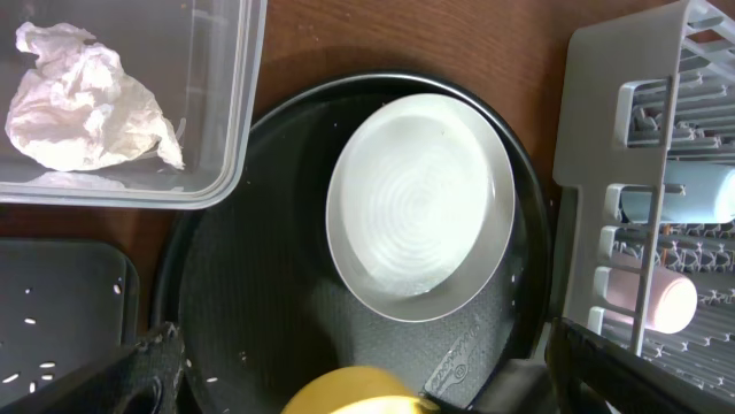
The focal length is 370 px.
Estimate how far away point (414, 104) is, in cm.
30.4
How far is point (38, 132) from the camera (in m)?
0.169
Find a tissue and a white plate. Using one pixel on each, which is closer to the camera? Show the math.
Tissue: at (85, 122), depth: about 16.7 cm
White plate: at (422, 196), depth: about 33.0 cm
Compare the depths: 16.7 < 33.0
Answer: tissue
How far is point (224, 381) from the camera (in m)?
0.269
